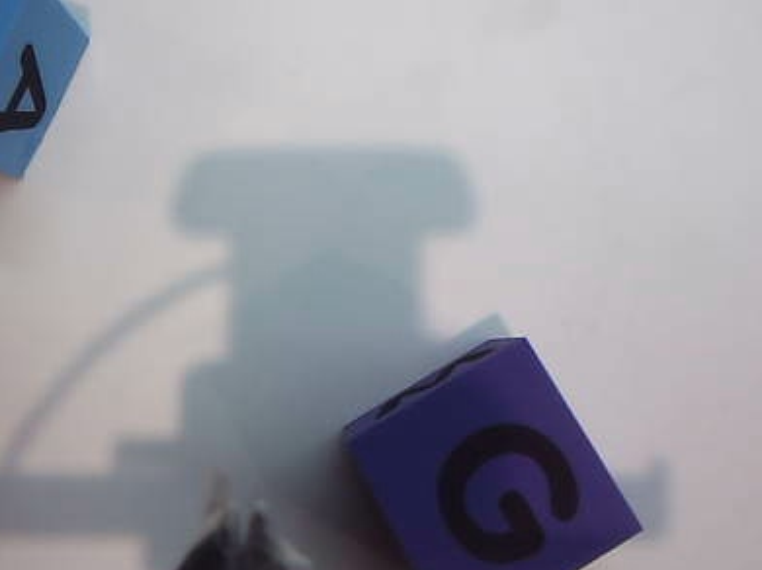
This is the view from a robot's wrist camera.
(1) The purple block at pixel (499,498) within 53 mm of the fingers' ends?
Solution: no
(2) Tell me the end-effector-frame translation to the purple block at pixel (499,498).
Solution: 48 mm to the right, 89 mm down, 77 mm forward
